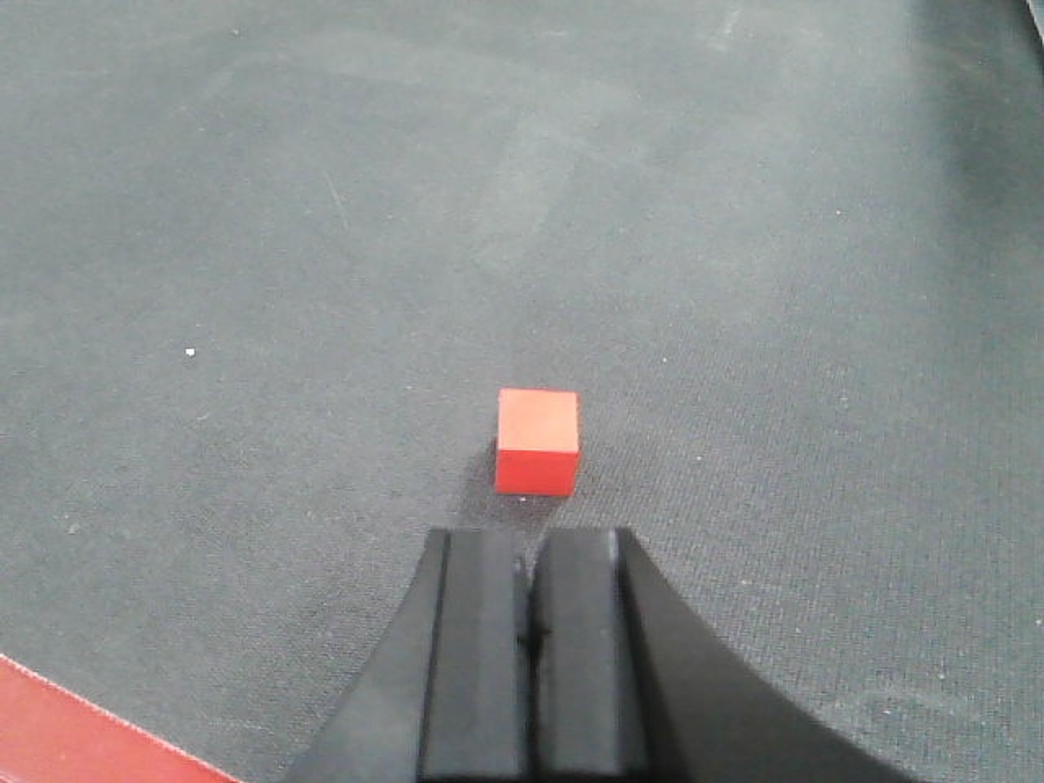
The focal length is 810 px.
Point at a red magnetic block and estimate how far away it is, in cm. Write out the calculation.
Location: (537, 442)
Edge pixels: (536, 494), (540, 388)
Span in pixels = √((540 − 536)² + (494 − 388)²) = 106 px
Real span ≈ 4.8 cm
Distance from the camera = focal length × real span / span in pixels = 810 × 4.8 / 106 = 36.7 cm
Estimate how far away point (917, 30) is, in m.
0.703
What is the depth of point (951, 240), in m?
0.507
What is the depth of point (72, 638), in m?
0.316
